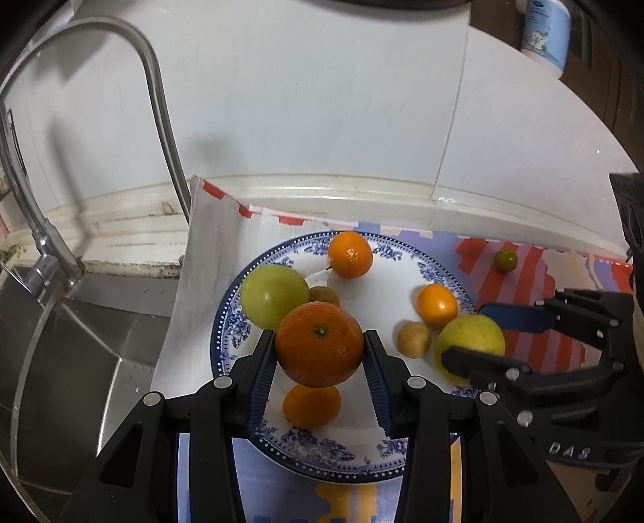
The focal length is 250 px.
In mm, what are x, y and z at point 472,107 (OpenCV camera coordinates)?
(149, -161, 163)

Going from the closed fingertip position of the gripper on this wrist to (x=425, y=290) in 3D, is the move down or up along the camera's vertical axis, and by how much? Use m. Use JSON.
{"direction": "up", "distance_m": 0.021}

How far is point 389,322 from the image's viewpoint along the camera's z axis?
19.5 centimetres

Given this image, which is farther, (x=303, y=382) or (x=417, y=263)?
(x=417, y=263)

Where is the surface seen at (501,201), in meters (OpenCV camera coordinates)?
(0.232, -0.092, 0.240)

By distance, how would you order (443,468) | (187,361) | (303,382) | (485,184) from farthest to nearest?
1. (485,184)
2. (187,361)
3. (303,382)
4. (443,468)

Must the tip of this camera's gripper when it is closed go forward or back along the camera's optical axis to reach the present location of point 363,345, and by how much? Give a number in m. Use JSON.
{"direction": "back", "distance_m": 0.022}

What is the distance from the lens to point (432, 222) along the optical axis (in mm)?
257

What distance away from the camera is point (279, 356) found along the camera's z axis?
103 mm

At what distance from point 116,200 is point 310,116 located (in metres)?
0.28

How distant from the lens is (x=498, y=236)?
0.864 ft

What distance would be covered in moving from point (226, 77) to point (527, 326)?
1.013ft

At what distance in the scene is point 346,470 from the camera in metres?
0.11

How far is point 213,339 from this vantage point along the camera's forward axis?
0.548 feet

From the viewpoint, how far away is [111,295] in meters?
0.23

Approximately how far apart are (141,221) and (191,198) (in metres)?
0.18

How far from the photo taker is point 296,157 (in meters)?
0.22

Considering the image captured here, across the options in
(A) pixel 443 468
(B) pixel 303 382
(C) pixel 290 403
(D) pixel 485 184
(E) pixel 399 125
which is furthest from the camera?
(D) pixel 485 184

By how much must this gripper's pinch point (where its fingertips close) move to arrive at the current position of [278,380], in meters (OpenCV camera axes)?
(-0.028, 0.040, 0.030)

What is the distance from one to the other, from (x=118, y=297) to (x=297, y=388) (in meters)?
0.25

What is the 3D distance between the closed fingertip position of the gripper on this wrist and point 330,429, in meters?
0.07

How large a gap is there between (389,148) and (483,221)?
5.88 inches

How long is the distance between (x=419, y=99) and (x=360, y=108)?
2.22 inches

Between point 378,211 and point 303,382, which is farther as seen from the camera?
point 378,211

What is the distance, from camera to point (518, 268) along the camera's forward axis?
24.4cm

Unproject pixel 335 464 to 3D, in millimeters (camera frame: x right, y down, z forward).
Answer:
(10, 114, 116)

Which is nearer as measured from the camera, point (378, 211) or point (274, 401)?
point (274, 401)
